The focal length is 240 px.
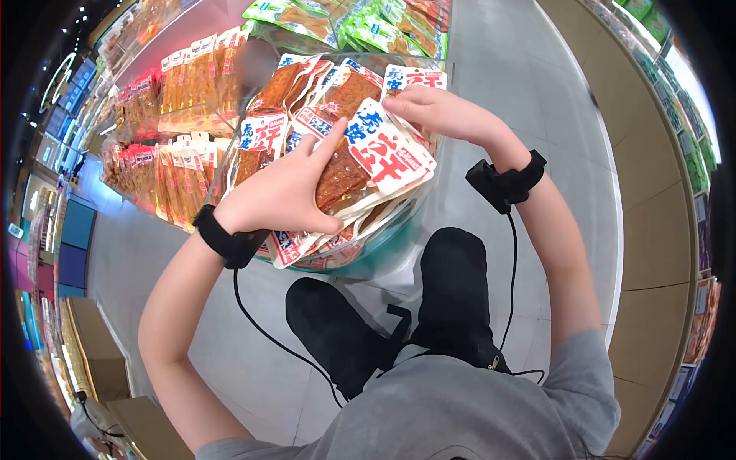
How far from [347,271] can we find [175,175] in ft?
1.936

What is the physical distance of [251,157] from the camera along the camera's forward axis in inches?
11.33

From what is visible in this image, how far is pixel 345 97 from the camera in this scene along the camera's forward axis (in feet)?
0.944

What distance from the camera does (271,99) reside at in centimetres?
29.0

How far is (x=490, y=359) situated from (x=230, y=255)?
0.450 m

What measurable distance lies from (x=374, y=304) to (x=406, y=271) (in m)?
0.167

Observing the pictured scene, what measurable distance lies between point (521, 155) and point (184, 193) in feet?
1.669

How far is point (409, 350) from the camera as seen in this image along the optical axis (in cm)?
43.1

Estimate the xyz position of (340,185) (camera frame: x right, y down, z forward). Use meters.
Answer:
(-0.027, -0.036, 0.225)

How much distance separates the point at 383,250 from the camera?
2.509 feet

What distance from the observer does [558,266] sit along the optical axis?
19.7 centimetres

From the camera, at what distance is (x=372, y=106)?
0.237 metres

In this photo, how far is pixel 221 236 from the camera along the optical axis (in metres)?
0.163

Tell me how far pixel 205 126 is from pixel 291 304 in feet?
1.396

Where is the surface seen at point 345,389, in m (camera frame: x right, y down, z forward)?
(-0.054, 0.394, 0.457)

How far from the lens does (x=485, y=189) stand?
26.1cm

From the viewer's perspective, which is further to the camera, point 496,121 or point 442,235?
point 442,235

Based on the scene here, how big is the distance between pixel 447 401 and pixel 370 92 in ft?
1.294

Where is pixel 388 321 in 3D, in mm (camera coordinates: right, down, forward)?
(72, 335, 759)
